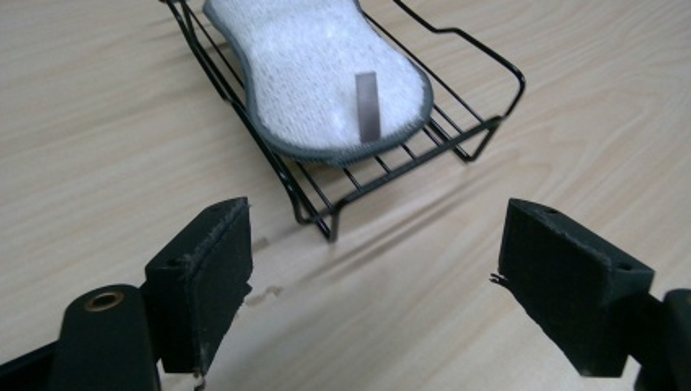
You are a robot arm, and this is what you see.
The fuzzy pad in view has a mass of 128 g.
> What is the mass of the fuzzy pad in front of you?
The fuzzy pad has a mass of 128 g.
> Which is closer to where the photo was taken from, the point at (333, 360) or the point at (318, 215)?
That's the point at (333, 360).
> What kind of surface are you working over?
It is a pale surface with a light wood grain pattern.
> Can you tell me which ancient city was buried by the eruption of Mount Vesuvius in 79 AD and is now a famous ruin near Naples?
Pompeii was buried by the eruption of Mount Vesuvius in 79 AD.
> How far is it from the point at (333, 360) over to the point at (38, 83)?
Roughly 25.5 cm.
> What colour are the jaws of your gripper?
The gripper jaws are black.
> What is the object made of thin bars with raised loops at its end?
A wire rack
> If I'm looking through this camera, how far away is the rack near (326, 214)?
About 18.6 cm from the camera.
